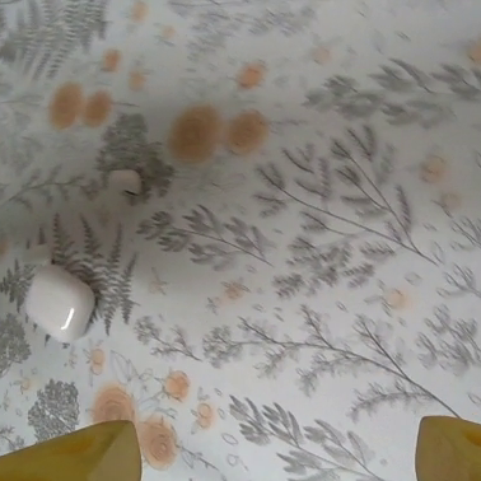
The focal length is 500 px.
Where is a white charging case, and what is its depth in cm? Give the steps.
Position in the image: (60, 302)
Edges: (43, 329), (75, 278)
Span in the image = √((75 − 43)² + (329 − 278)²) = 60 px
Real span ≈ 4.4 cm
Distance from the camera = focal length × real span ÷ span in the image = 500 × 4.4 ÷ 60 = 36.7 cm
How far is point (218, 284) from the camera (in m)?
0.302
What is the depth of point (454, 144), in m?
0.244
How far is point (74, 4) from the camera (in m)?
0.424
